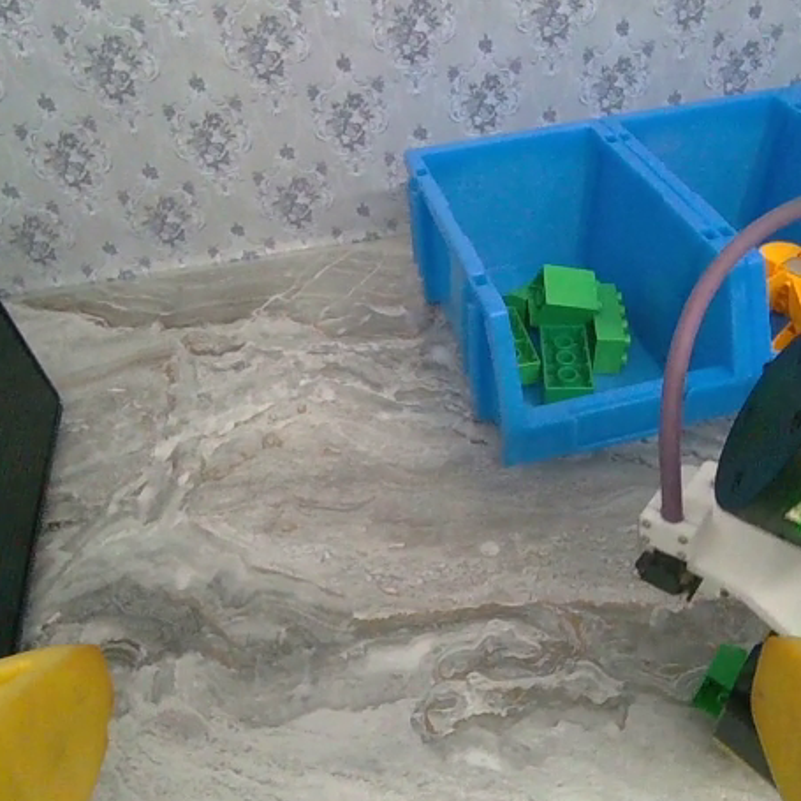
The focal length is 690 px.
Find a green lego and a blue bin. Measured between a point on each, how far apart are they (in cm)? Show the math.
Green lego: at (569, 379), depth ≈ 45.3 cm
Blue bin: at (631, 198), depth ≈ 47.1 cm
Offset across the image ≈ 13.3 cm
Depth offset = 47.1 − 45.3 = 1.8 cm
Total distance = √(offset across the image² + depth offset²) = √(13.3² + 1.8²) = 13.4 cm
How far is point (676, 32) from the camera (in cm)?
57.6
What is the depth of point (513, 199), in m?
0.534
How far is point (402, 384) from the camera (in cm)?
49.8
